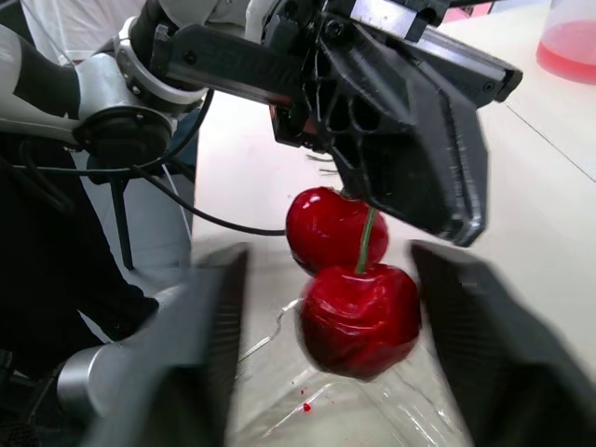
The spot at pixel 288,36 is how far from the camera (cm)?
approximately 10.0 cm
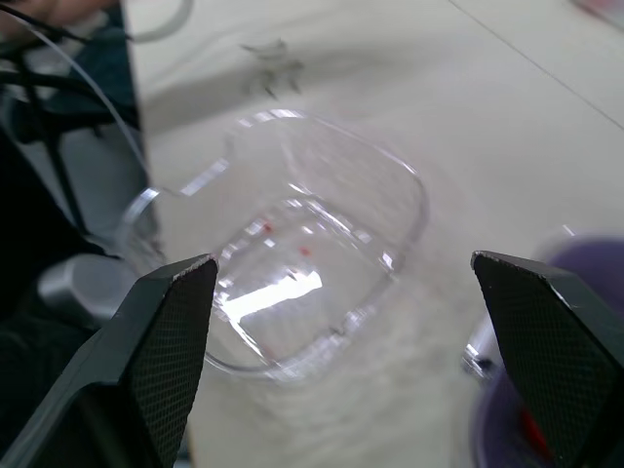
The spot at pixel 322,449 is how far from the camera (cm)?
approximately 21.2 cm
